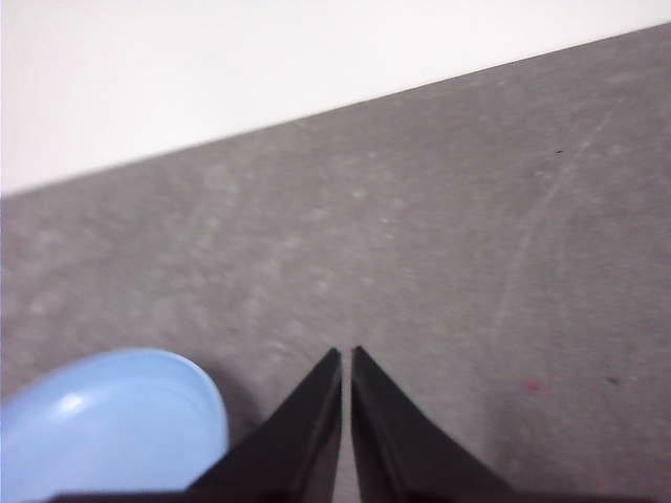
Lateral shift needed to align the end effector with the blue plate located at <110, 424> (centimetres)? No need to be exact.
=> Left 14 centimeters
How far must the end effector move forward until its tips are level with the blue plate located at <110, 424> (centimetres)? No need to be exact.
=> 13 centimeters
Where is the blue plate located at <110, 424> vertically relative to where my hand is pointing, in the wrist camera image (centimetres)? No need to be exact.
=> Down 14 centimeters
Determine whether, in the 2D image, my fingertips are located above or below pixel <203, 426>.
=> Above
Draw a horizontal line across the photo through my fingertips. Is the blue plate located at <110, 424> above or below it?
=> Below
